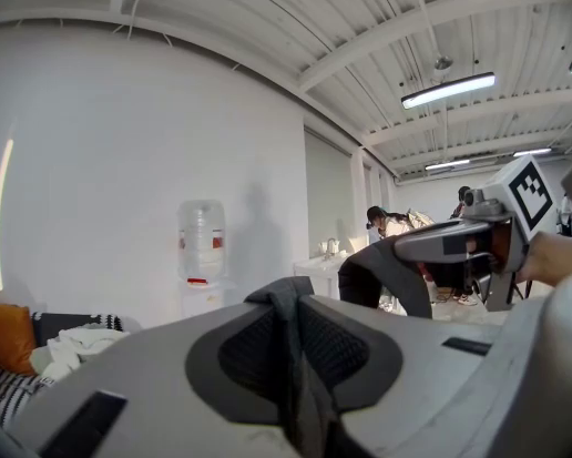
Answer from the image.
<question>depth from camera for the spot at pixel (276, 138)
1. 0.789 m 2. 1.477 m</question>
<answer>2</answer>
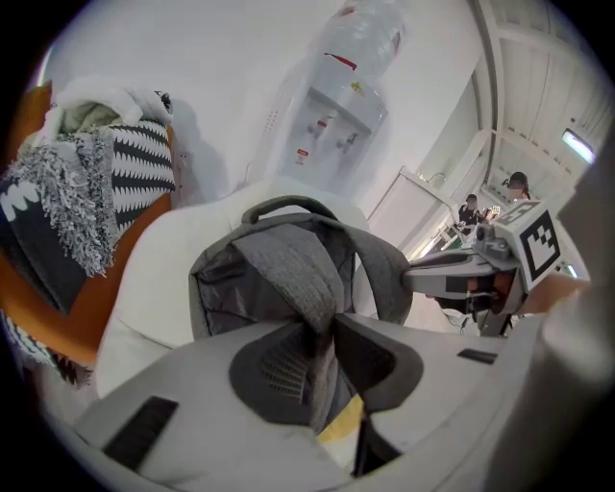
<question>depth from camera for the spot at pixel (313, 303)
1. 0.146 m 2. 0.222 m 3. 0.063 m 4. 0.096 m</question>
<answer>4</answer>
